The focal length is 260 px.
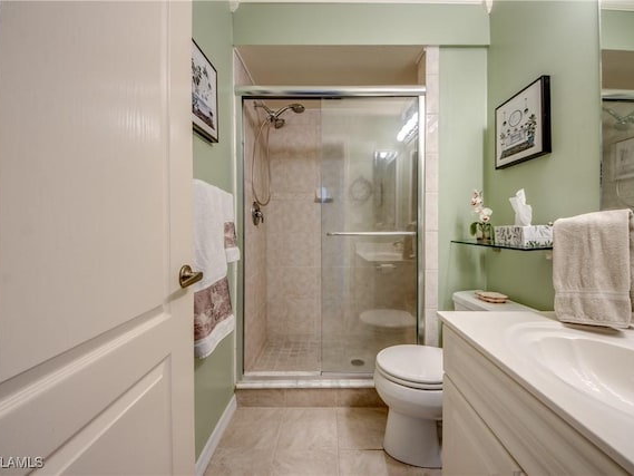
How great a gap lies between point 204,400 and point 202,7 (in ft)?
5.93

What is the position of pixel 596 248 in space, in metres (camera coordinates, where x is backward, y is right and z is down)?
(-0.77, 0.84, 0.03)

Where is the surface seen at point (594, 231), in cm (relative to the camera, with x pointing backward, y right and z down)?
(-78, 84, -2)

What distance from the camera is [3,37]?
32 cm

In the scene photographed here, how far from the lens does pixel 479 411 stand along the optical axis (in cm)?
68

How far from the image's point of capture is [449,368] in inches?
34.1

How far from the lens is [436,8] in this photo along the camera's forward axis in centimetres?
159

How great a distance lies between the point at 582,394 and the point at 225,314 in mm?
1206

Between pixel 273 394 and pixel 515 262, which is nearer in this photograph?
pixel 515 262

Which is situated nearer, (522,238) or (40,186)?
(40,186)

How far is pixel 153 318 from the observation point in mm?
611

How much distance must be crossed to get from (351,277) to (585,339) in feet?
4.15

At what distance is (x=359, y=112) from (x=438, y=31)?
639 millimetres

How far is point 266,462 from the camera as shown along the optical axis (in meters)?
1.24

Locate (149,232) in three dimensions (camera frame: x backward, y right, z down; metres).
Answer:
(-0.58, -0.36, -0.01)

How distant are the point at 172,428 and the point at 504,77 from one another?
212cm

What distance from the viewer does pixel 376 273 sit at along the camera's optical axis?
6.09 feet

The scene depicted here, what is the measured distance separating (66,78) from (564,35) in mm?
1622

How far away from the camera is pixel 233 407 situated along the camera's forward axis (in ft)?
5.10

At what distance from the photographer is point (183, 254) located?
722mm

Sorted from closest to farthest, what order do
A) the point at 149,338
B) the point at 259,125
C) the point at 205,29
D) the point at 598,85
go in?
the point at 149,338
the point at 598,85
the point at 205,29
the point at 259,125

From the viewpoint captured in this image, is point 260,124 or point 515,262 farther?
point 260,124

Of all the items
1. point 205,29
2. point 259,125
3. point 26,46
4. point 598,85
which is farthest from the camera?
point 259,125
